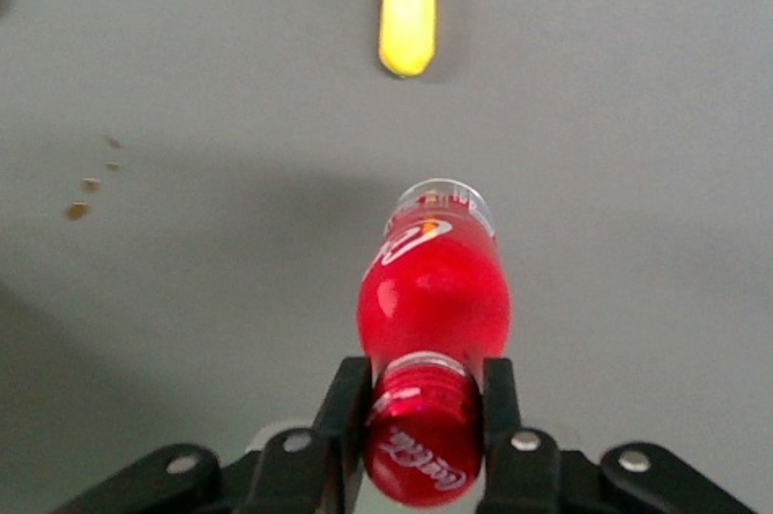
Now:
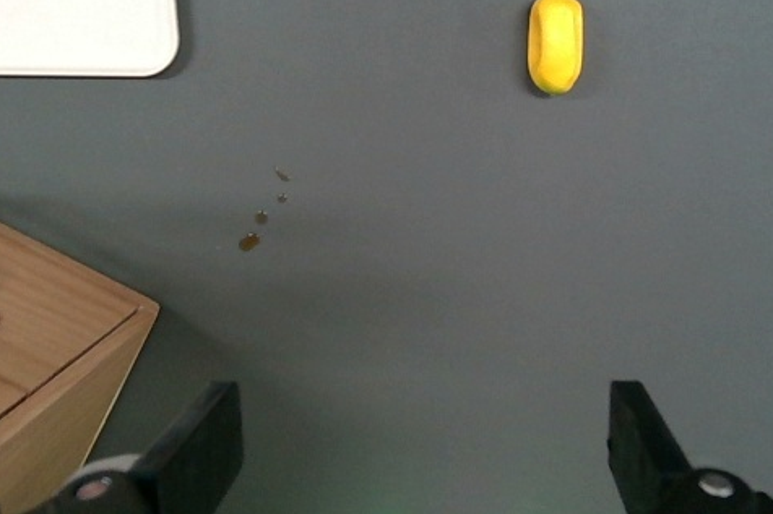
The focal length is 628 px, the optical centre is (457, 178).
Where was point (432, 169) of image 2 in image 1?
[275, 147]
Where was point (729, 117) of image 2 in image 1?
[599, 116]
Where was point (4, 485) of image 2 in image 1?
out of view
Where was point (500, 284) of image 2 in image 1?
[347, 275]
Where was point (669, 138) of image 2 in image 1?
[533, 133]
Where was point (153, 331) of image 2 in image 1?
out of view
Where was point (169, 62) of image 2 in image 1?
out of view
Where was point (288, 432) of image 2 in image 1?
[118, 413]
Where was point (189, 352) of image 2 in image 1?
[11, 323]
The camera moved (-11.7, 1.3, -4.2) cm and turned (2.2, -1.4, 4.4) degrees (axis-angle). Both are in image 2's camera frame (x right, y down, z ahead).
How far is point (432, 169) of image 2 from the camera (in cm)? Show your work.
Same point in image 1: (275, 147)
Lens distortion: small
With the camera's turn undone = (275, 147) rotated by (-2.2, 1.4, -4.4) degrees = (291, 185)
Disparity in x = 291 - 432 = -141 px
Pixels from centre = 291 - 457 = -166 px
Depth = (focal length * move right - pixels from centre * move ahead) / disparity = (628 * (-11.7) - (-166) * (-4.2)) / (-141) = (-7347.6 - 697.2) / (-141) = -8044.8 / (-141) = 57.1 cm
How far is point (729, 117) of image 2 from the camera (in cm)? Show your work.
Same point in image 1: (599, 116)
Lens distortion: small
With the camera's turn undone = (599, 116) rotated by (-2.2, 1.4, -4.4) degrees = (610, 129)
Disparity in x = 610 - 729 = -119 px
Pixels from centre = 610 - 457 = 153 px
Depth = (focal length * move right - pixels from centre * move ahead) / disparity = (628 * (-11.7) - 153 * (-4.2)) / (-119) = (-7347.6 - (-642.6)) / (-119) = -6705 / (-119) = 56.3 cm
